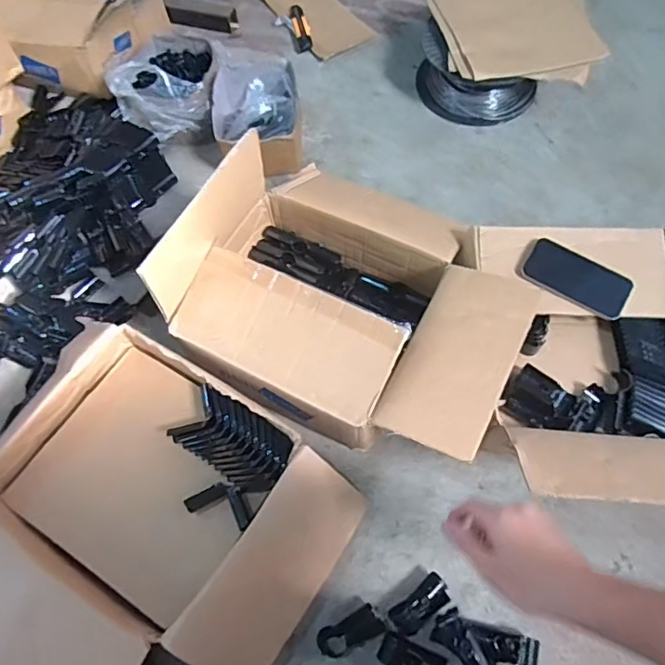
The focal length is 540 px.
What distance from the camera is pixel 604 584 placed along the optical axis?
442mm

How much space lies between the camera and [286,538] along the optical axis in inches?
26.15

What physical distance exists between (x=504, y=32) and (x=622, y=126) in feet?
1.009

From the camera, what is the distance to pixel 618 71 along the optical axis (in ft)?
3.679

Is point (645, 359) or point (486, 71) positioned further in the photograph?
point (486, 71)

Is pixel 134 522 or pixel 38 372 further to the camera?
pixel 38 372

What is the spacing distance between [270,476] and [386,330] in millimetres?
237

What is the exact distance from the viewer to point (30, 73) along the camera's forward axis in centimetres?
108.3

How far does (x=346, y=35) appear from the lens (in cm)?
117.4

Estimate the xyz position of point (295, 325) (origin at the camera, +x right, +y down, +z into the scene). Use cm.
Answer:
(-5.0, -1.0, 71.8)

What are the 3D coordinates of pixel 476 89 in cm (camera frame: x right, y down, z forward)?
(29.3, -49.2, 109.4)

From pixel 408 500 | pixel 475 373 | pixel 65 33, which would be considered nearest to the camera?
pixel 475 373

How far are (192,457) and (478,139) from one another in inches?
31.29

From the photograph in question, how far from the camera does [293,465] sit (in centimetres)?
66.1

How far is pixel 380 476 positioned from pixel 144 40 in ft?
3.379

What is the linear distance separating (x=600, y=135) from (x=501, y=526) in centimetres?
89.0

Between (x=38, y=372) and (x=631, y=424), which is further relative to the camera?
(x=38, y=372)

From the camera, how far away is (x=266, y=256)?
87.9 cm

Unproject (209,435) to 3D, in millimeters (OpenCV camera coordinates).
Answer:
(-164, 138, 717)

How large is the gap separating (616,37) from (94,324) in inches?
46.75

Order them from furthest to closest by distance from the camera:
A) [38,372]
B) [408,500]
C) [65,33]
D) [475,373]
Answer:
[65,33]
[38,372]
[408,500]
[475,373]

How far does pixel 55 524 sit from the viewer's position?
2.264ft

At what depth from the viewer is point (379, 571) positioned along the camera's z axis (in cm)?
73.4
